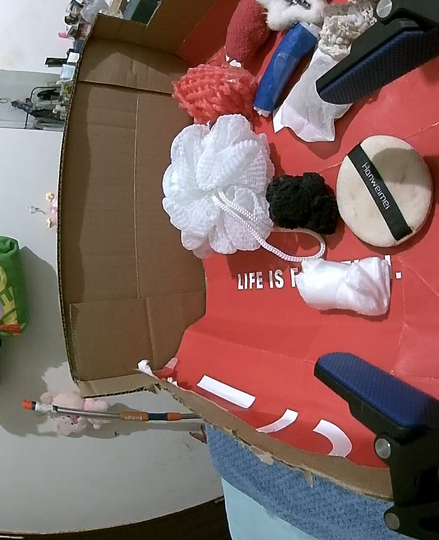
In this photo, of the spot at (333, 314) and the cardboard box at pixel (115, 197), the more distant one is the cardboard box at pixel (115, 197).
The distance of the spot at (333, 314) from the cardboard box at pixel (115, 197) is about 8.1 inches.
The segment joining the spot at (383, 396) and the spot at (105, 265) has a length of 9.2 inches.
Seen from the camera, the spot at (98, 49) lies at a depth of 9.6 inches.
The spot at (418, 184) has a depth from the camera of 4.3 inches.
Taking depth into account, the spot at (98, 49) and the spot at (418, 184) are 12.8 inches apart.
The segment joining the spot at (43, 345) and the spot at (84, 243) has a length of 36.6 inches.
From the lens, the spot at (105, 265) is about 9.9 inches away.
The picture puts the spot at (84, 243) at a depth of 9.5 inches.
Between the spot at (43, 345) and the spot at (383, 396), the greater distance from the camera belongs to the spot at (43, 345).
